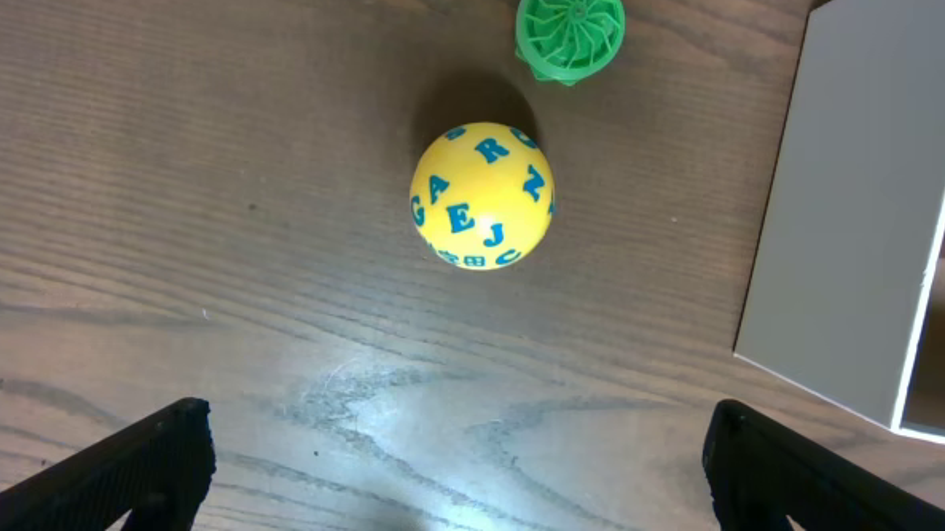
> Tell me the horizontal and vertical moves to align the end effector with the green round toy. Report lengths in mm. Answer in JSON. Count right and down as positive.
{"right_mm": 56, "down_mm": -60}
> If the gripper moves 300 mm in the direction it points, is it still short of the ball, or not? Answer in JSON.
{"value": false}
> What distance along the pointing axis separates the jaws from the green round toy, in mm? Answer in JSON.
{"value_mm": 193}
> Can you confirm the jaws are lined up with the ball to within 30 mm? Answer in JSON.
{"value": true}
